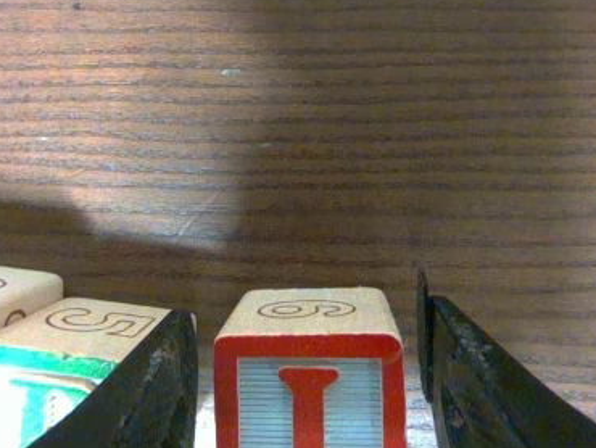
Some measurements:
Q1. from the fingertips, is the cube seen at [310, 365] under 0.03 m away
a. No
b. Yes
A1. b. Yes

